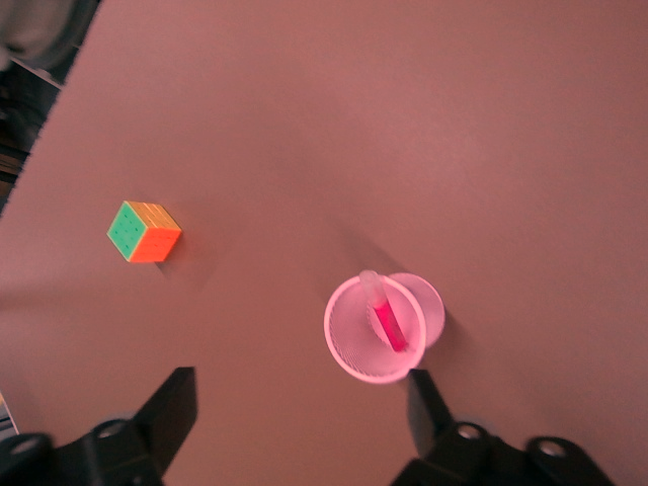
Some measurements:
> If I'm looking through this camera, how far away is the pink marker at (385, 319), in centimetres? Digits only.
35.3
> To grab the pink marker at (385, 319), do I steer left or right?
right
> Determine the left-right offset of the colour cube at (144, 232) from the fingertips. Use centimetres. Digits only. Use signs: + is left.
22.6
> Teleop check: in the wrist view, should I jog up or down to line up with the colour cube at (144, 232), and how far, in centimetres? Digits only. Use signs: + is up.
5.1
